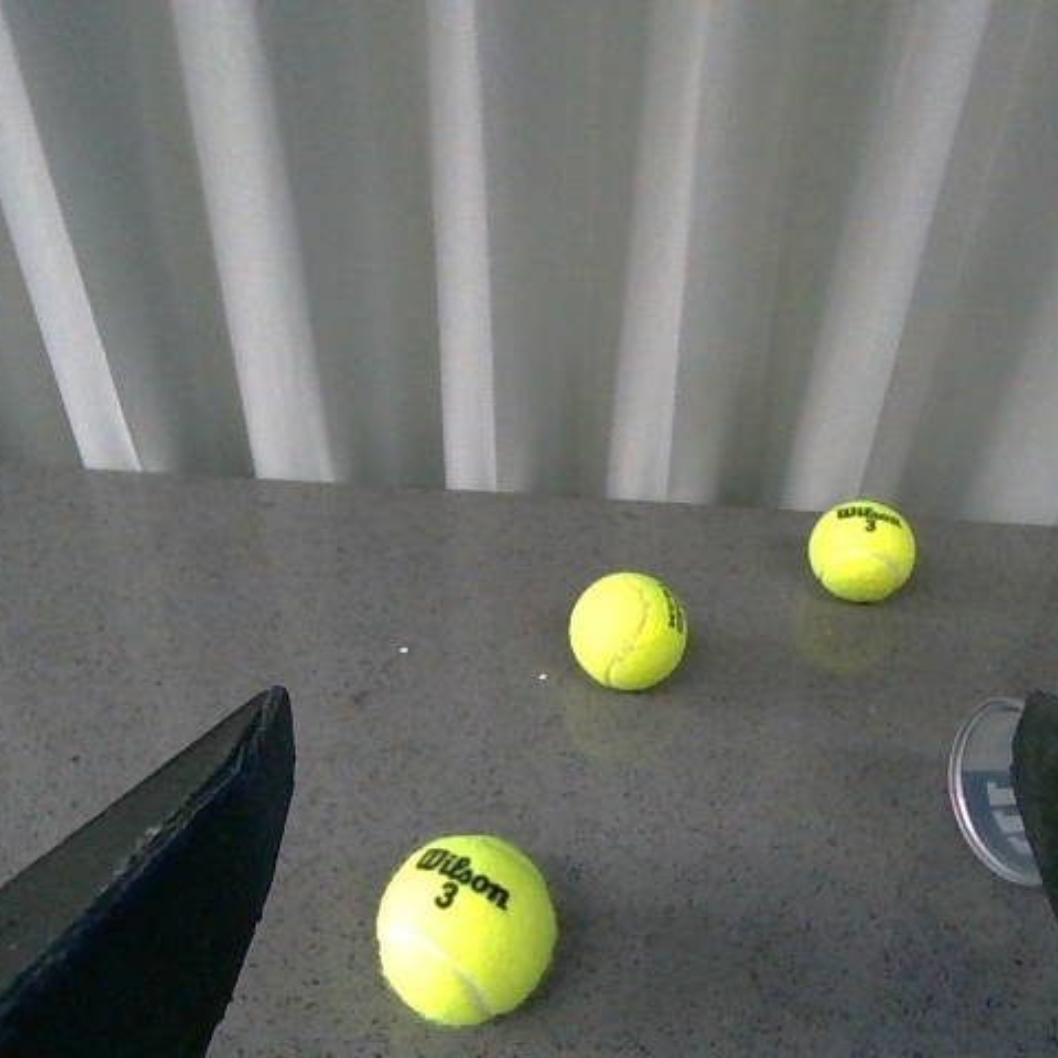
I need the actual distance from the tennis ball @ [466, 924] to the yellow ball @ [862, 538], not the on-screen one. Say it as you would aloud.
Fifteen inches.
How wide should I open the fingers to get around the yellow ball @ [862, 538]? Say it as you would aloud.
Three inches.
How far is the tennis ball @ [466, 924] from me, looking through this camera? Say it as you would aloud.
Twelve inches.
